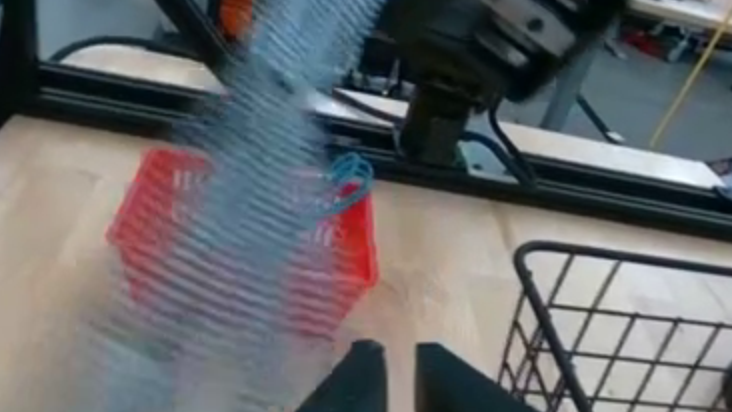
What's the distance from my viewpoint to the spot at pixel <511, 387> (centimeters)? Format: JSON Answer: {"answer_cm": 40.2}
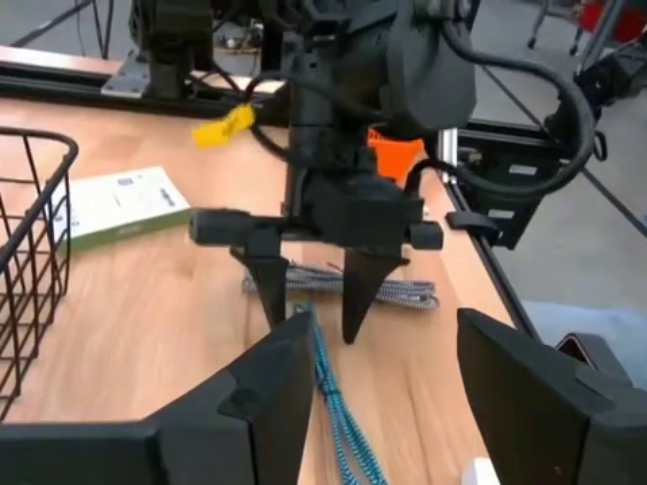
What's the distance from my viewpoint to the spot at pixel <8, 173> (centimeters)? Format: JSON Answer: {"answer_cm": 44.2}
